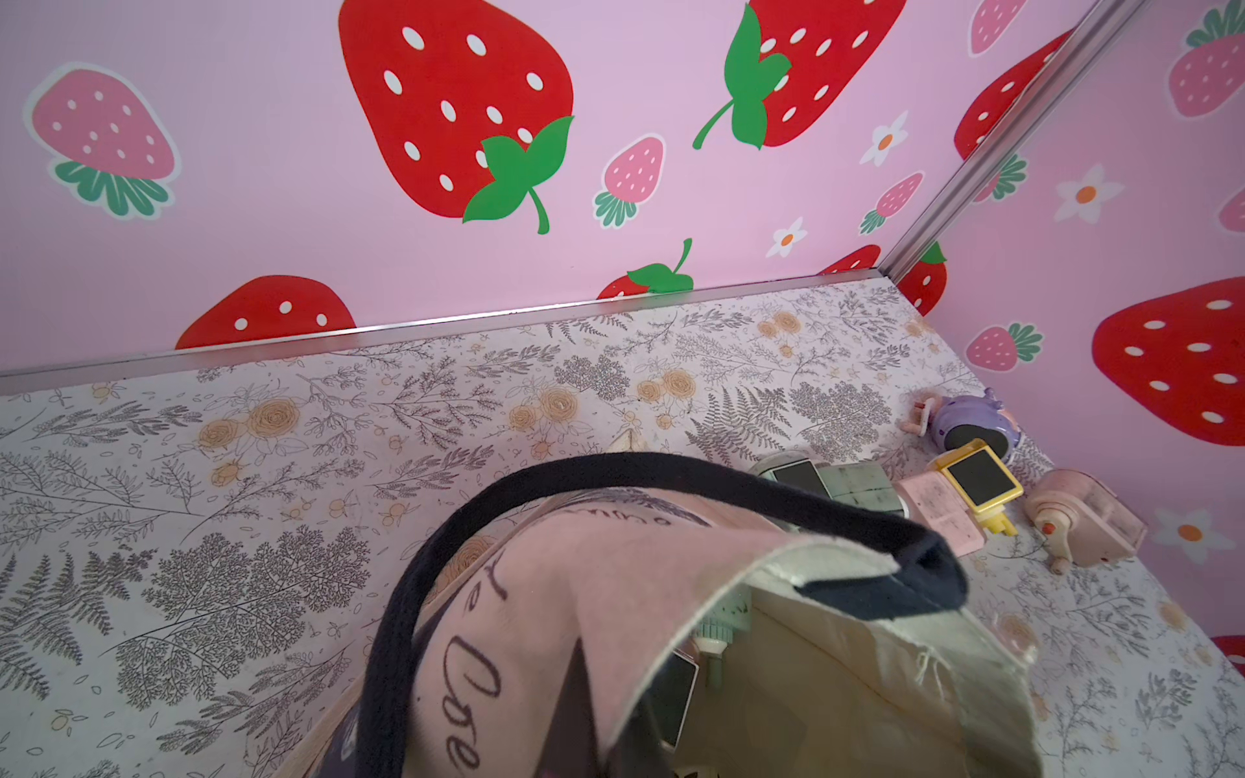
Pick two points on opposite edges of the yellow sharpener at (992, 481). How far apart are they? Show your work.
True size ≈ 5.0 cm
Edge pixels: (968, 504), (1007, 469)
Size in pixels = √((1007 − 968)² + (504 − 469)²) = 52 px
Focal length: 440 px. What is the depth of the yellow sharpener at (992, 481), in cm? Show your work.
Depth = focal length × true size / size in pixels = 440 × 5.0 / 52 = 42.3 cm
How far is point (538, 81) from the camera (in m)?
0.34
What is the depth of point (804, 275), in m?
0.68
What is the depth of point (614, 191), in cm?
44.1
